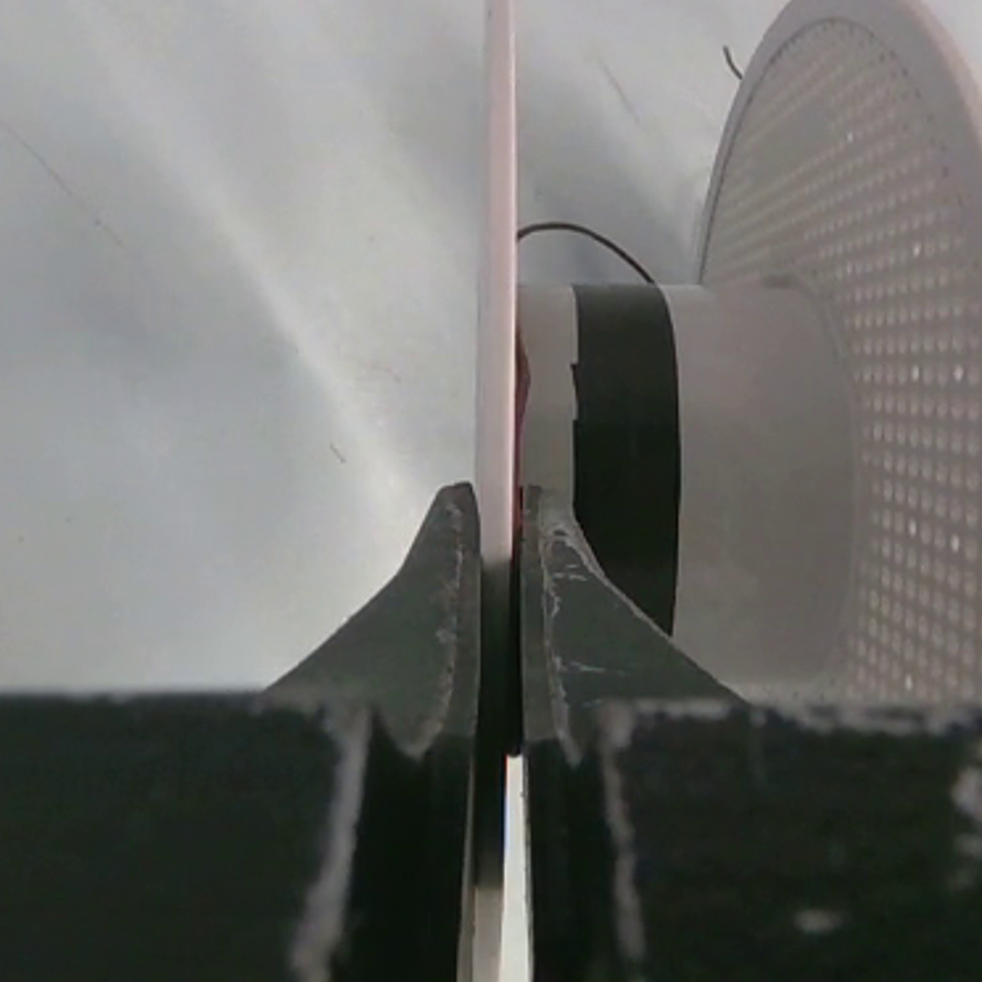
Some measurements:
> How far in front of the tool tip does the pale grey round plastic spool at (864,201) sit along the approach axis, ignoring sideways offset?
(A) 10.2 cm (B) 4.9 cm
B
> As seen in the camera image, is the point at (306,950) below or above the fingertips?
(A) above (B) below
B
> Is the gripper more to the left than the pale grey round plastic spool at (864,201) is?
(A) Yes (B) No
A
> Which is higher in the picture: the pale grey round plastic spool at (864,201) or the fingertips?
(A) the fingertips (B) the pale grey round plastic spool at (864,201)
B
